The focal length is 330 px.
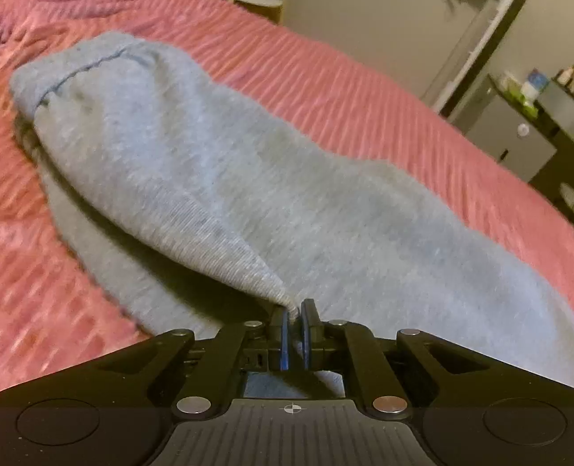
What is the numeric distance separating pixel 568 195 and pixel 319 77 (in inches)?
59.73

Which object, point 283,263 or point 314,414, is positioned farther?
point 283,263

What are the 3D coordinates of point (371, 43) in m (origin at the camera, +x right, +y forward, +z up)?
(0.468, 1.606, 1.063)

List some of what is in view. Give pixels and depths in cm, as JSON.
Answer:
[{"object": "grey pants", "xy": [219, 184], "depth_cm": 23.6}]

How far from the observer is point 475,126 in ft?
4.160

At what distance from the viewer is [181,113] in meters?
0.239

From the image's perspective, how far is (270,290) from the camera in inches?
5.72

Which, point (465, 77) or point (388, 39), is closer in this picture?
point (465, 77)

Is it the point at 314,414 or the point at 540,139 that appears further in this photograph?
the point at 540,139

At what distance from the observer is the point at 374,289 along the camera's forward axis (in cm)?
23.5

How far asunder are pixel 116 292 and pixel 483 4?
1958 mm

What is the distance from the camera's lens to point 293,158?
276 mm

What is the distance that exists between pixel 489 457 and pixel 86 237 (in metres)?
0.217

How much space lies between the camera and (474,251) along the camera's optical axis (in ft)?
0.932

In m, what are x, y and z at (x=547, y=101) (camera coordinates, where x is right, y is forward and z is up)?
(1.284, 1.166, 0.652)

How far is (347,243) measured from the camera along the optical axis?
0.250 meters

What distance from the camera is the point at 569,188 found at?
119.3cm

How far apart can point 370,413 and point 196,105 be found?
10.17 inches
